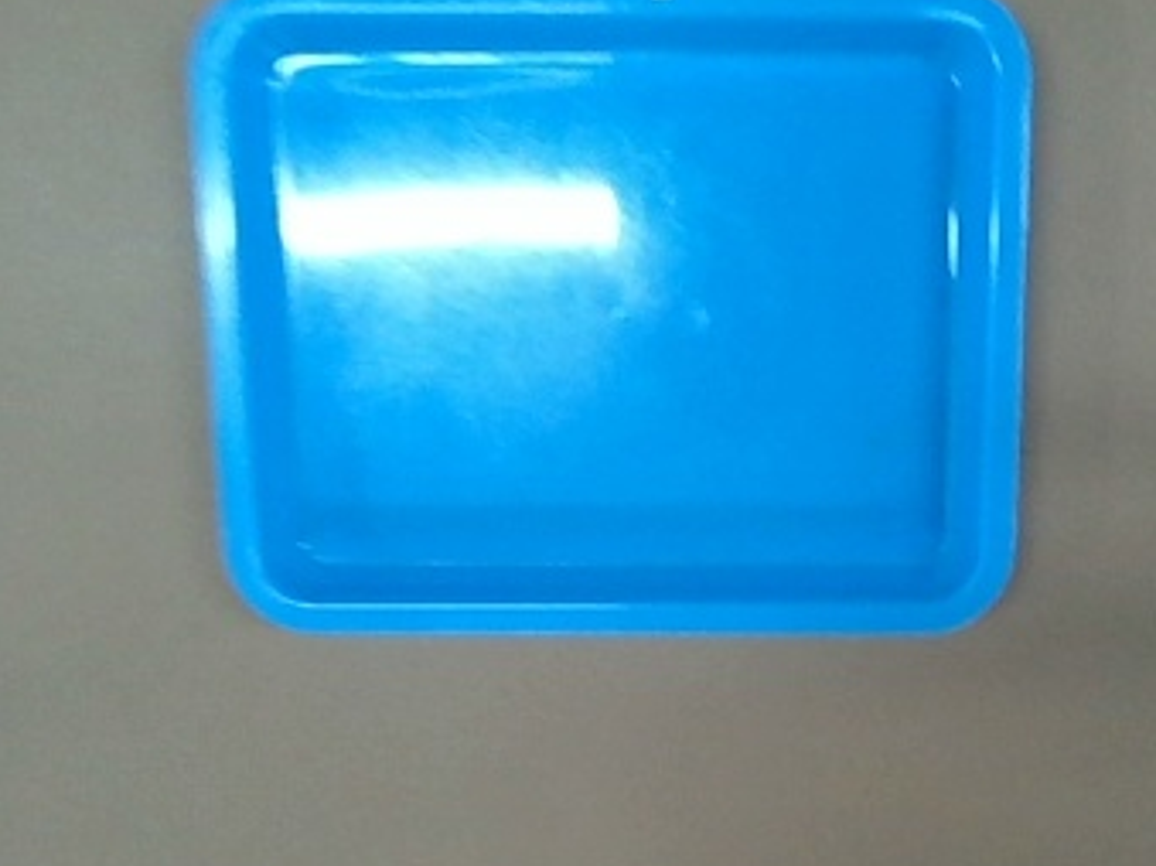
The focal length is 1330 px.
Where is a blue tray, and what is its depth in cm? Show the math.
Position in the image: (618, 281)
Edge pixels: (209, 303), (1021, 303)
Size in pixels = 1021 − 209 = 812 px
True size ≈ 33.5 cm
Distance = focal length × true size ÷ size in pixels = 1330 × 33.5 ÷ 812 = 54.9 cm
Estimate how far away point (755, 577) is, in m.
0.583
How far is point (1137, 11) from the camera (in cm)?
54.8
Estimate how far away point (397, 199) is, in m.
0.557
